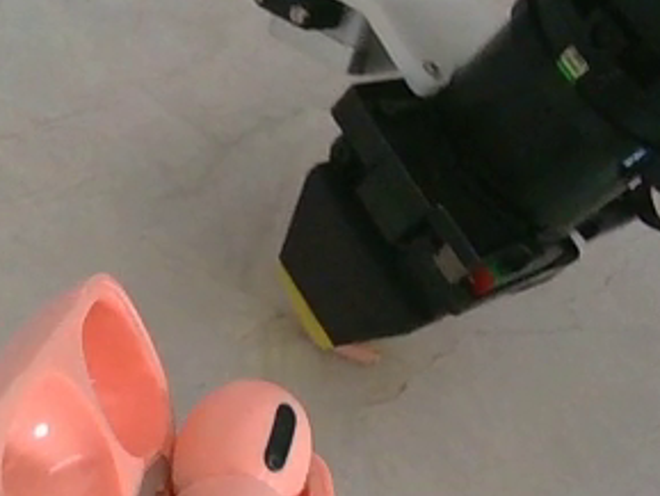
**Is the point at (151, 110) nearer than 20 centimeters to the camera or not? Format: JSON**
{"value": false}

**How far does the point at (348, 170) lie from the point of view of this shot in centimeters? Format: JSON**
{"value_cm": 28.2}

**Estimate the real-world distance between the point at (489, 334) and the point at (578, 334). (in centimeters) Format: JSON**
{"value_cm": 4.8}

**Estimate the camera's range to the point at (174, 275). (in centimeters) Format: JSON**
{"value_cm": 32.6}

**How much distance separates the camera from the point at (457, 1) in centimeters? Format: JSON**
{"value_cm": 30.3}

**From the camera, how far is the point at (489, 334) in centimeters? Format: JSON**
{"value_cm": 37.9}

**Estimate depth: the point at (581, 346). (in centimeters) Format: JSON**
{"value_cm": 40.0}

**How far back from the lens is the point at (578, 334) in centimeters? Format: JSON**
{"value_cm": 40.3}

